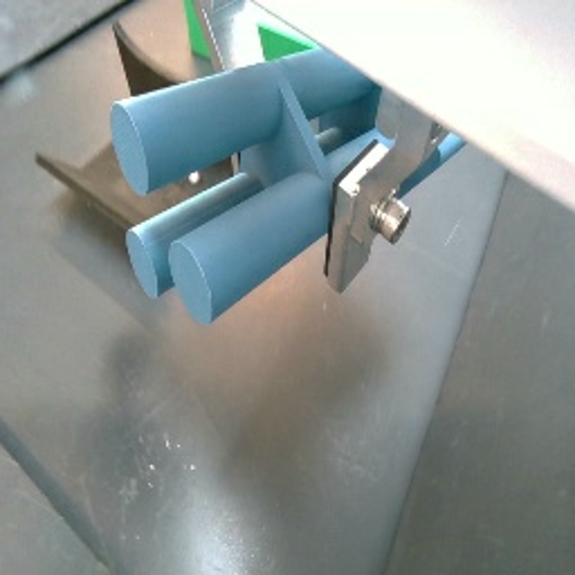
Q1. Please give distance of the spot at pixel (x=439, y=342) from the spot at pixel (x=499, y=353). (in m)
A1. 0.043 m

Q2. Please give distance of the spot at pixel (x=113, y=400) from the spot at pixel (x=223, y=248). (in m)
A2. 0.169 m

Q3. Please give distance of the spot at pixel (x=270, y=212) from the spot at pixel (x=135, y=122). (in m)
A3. 0.041 m

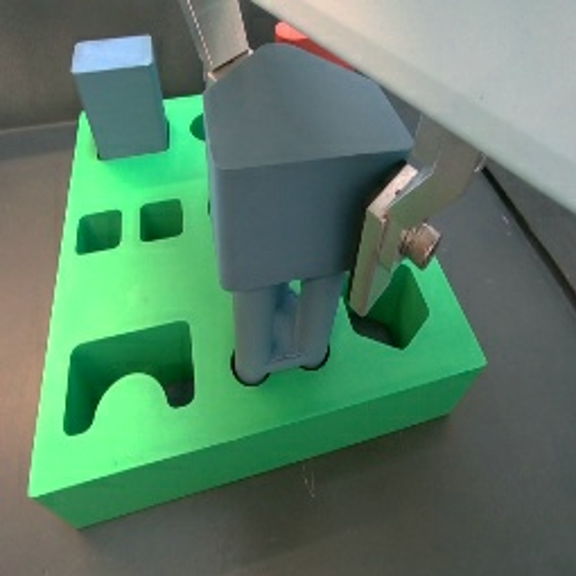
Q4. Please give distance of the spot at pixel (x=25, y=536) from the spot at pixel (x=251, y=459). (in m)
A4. 0.125 m

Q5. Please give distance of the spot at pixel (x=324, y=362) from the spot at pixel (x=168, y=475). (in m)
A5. 0.090 m

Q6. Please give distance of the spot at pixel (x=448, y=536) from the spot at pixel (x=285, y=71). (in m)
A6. 0.199 m

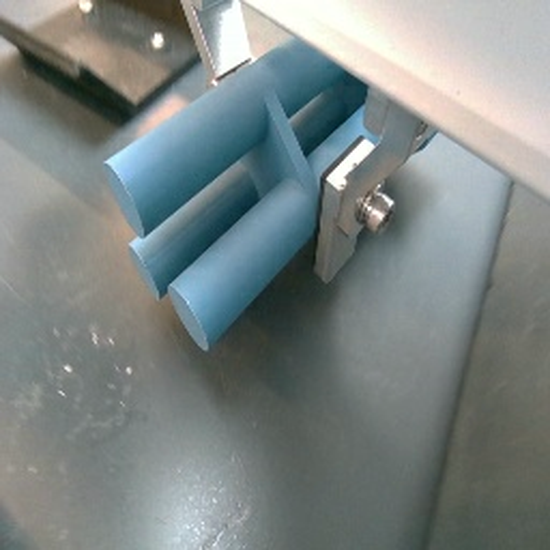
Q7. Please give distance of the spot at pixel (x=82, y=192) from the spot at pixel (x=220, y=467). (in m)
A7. 0.132 m

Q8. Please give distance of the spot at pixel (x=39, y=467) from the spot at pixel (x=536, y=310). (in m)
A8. 0.180 m

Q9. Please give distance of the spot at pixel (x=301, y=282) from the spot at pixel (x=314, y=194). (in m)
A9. 0.041 m

